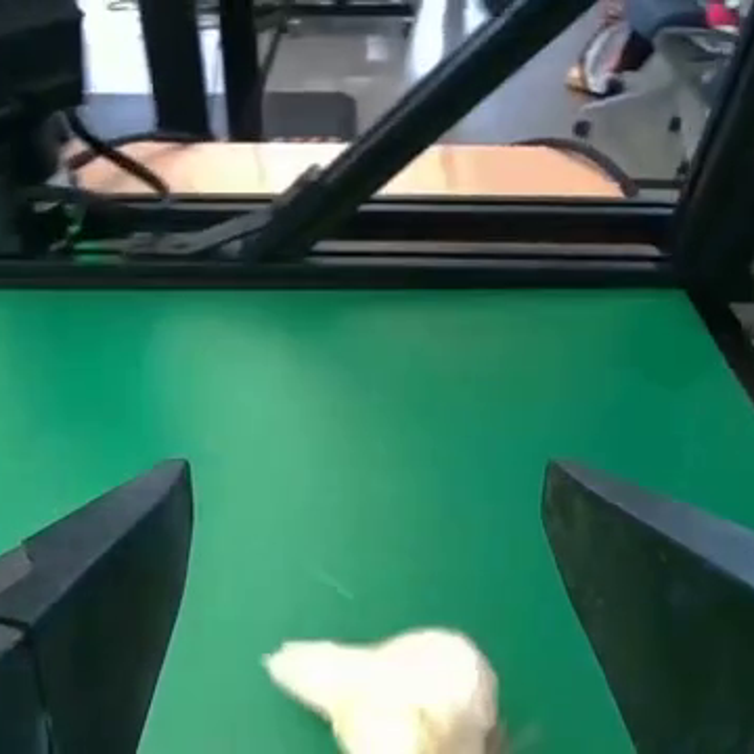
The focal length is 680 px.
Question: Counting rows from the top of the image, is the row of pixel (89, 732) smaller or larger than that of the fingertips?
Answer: The row number is larger for pixel (89, 732).

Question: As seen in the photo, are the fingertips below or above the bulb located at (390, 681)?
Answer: In the photo, the fingertips are above the bulb located at (390, 681).

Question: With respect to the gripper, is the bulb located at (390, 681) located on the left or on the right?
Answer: right

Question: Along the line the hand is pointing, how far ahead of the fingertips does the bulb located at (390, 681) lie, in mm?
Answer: That'd be 44 millimeters.

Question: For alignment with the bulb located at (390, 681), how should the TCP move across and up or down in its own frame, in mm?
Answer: Move 11 millimeters right and 79 millimeters down.

